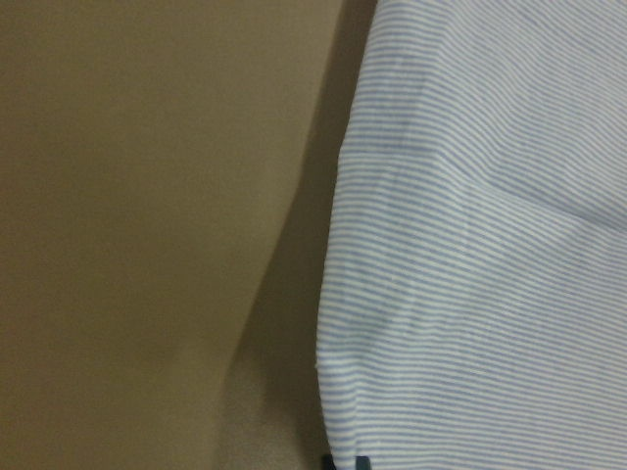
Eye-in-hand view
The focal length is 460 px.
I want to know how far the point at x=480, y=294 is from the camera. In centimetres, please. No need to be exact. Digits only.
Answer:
18
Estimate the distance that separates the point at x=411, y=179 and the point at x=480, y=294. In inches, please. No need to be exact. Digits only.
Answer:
2
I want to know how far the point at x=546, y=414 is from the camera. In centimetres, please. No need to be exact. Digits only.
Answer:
19
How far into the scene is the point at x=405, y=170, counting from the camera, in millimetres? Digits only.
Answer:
165
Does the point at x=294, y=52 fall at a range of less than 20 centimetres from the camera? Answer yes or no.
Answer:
Yes
